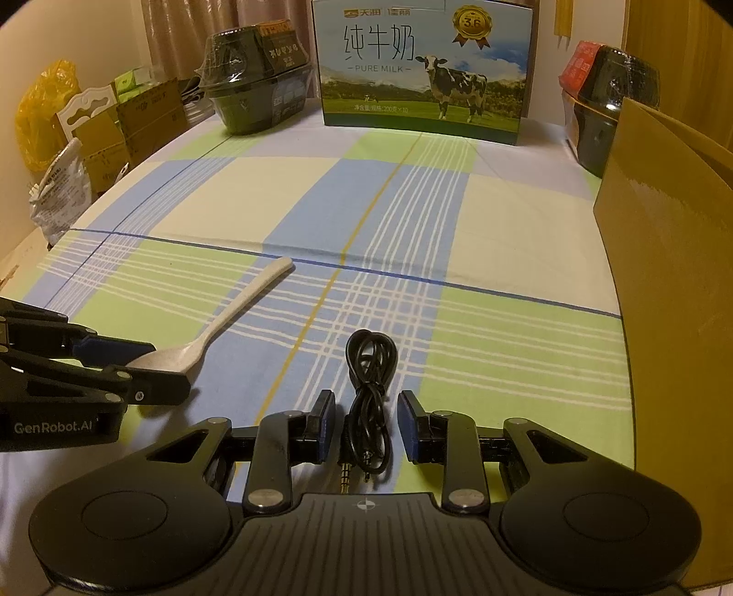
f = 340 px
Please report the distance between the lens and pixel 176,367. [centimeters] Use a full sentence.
The depth of pixel 176,367 is 17.8cm.
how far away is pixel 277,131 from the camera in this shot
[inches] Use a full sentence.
Pixel 277,131 is at a depth of 16.5in.
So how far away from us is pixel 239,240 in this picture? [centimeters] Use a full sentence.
Pixel 239,240 lies at roughly 26.3cm from the camera.
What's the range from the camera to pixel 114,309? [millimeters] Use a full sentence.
The z-distance from the camera to pixel 114,309 is 223mm.
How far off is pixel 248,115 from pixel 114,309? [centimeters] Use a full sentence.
distance from pixel 114,309 to pixel 248,115 is roughly 32.6cm
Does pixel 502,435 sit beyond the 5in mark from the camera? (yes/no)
No.
